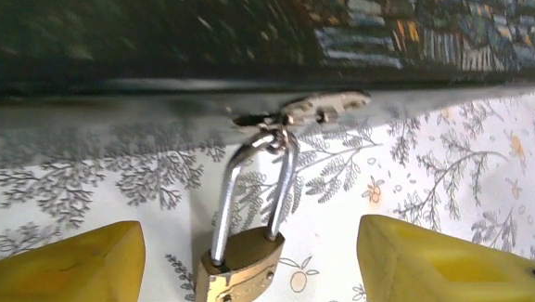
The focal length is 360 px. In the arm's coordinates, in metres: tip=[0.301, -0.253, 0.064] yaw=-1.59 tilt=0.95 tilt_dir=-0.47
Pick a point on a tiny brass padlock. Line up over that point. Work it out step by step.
Tiny brass padlock: at (237, 269)
Where the gripper would land: (215, 237)
Error right in the image ≈ 0.008 m
Error up in the image ≈ -0.010 m
Image right, in the arm's axes = (cos(yaw), sin(yaw)) = (cos(-1.59), sin(-1.59)) = (-0.019, -1.000)
Image up, in the arm's axes = (-sin(yaw), cos(yaw)) = (1.000, -0.019)
Move = error right × image right + error up × image up = 0.008 × (-0.019, -1.000) + (-0.010) × (1.000, -0.019) = (-0.010, -0.008) m
Goal = tip + move = (0.301, -0.253) + (-0.010, -0.008) = (0.291, -0.261) m
Distance to move = √((-0.010)² + (-0.008)²) = 0.013 m
Lined up before moving (within 0.02 m)? 0.013 < 0.02, so yes
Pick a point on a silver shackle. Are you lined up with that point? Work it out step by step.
Silver shackle: at (266, 139)
Where the gripper would land: (215, 237)
Error right in the image ≈ -0.001 m
Error up in the image ≈ 0.023 m
Image right, in the arm's axes = (cos(yaw), sin(yaw)) = (cos(-1.59), sin(-1.59)) = (-0.019, -1.000)
Image up, in the arm's axes = (-sin(yaw), cos(yaw)) = (1.000, -0.019)
Move = error right × image right + error up × image up = -0.001 × (-0.019, -1.000) + 0.023 × (1.000, -0.019) = (0.023, 0.001) m
Goal = tip + move = (0.301, -0.253) + (0.023, 0.001) = (0.324, -0.252) m
Distance to move = √(0.023² + 0.001²) = 0.023 m
Lined up (within 0.02 m)? 0.023 ≥ 0.02, so no
